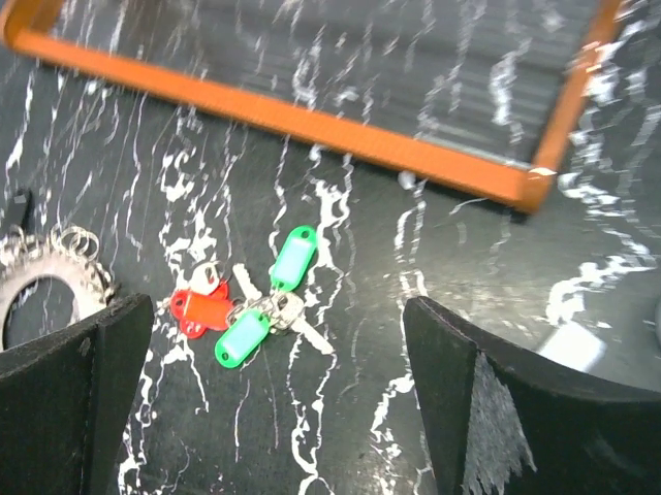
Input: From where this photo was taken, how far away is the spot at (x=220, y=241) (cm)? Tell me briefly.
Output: From the viewpoint of this photo, the spot at (x=220, y=241) is 33.2 centimetres away.
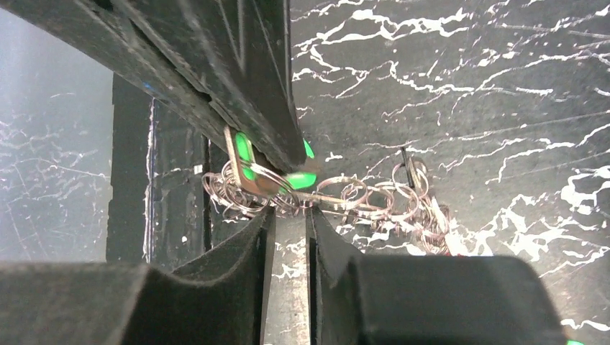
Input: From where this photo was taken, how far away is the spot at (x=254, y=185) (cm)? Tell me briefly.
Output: From the viewpoint of this photo, the spot at (x=254, y=185) is 10.0 centimetres away.
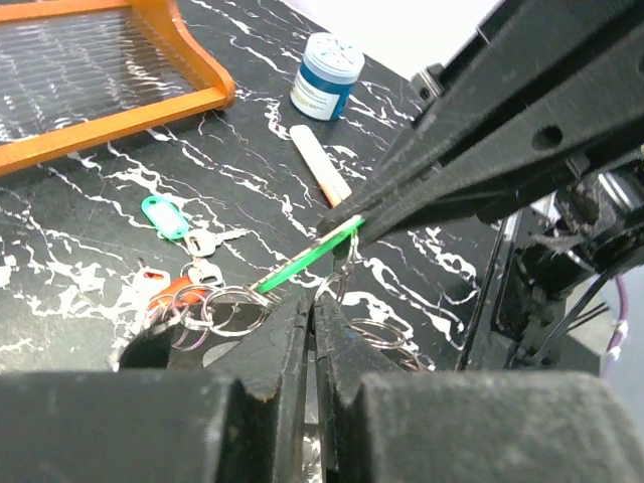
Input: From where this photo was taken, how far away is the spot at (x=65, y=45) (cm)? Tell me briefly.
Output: From the viewpoint of this photo, the spot at (x=65, y=45) is 42.5 centimetres away.
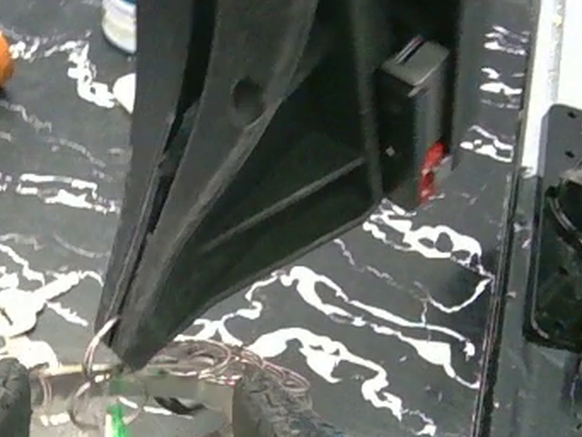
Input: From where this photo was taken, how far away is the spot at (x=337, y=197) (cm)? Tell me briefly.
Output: From the viewpoint of this photo, the spot at (x=337, y=197) is 20.1 centimetres away.
